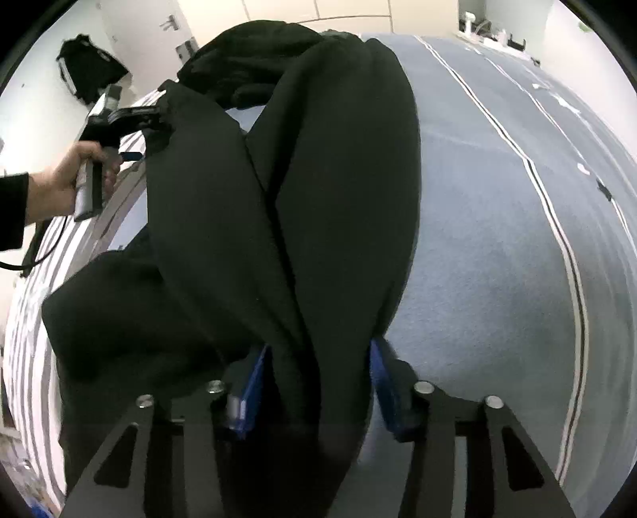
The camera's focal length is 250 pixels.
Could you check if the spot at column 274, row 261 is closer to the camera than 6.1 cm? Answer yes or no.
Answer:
no
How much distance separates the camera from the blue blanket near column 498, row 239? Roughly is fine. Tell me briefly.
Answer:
Around 12 cm.
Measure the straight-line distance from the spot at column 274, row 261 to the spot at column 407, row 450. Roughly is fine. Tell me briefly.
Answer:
Close to 11 cm.
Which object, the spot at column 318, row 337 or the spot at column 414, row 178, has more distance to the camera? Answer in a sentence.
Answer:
The spot at column 414, row 178 sits farther back.
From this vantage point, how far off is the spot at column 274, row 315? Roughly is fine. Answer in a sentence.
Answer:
The camera is 11 cm from the spot at column 274, row 315.
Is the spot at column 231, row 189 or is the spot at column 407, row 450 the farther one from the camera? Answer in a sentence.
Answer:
I think the spot at column 231, row 189.
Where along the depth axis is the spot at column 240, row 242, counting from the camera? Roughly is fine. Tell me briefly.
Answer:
12 cm or so.
